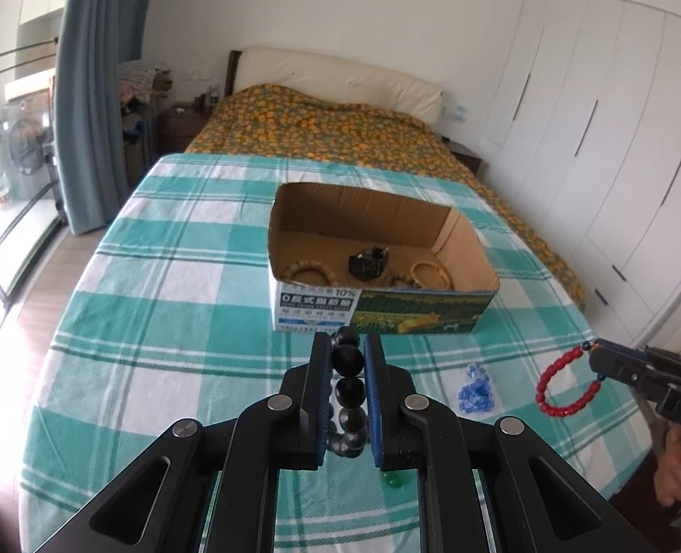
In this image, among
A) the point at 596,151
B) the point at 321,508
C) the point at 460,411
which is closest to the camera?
the point at 321,508

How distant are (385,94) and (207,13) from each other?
62.14 inches

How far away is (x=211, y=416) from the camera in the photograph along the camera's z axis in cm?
25.8

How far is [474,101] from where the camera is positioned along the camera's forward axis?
94.21 inches

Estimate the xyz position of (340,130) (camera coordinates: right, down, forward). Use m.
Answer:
(-0.002, -0.972, 1.918)

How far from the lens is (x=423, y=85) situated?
2.124 metres

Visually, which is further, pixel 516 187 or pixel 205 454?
pixel 516 187

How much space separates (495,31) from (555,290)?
279.4cm

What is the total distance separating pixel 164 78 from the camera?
1.695m

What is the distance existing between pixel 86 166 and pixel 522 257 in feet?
6.395

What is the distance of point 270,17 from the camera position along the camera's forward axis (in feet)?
5.498

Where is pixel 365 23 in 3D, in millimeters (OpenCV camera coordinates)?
(189, -1956, 1817)

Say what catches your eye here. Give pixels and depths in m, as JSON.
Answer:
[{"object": "watch", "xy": [369, 262], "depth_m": 0.432}, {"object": "box", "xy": [378, 313], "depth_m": 0.349}]

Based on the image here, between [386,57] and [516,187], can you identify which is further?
[516,187]

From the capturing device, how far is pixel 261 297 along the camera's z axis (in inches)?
15.23

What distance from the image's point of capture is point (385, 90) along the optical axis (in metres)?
2.099

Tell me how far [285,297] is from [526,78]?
291.5cm

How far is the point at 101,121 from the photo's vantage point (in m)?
1.153
